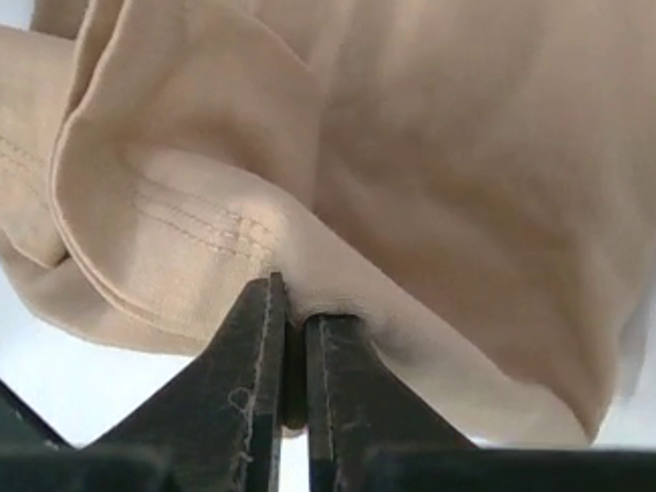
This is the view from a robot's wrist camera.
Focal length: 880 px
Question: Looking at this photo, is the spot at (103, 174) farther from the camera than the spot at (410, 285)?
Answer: No

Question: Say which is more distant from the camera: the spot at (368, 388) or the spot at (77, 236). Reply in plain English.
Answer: My answer is the spot at (77, 236).

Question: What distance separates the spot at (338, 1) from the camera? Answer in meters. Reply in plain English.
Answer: 0.23 m, roughly.

